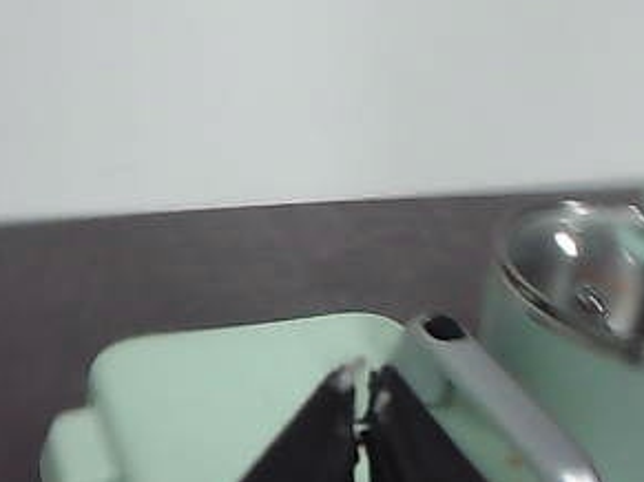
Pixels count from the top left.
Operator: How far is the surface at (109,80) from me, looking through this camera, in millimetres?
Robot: About 760 mm.
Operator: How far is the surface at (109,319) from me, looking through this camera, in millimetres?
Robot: About 664 mm.
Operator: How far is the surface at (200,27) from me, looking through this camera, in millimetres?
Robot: About 769 mm.
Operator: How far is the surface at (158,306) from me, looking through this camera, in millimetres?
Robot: About 686 mm.
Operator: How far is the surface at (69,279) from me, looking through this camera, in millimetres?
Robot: About 702 mm.
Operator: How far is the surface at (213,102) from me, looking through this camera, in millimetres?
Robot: About 802 mm.
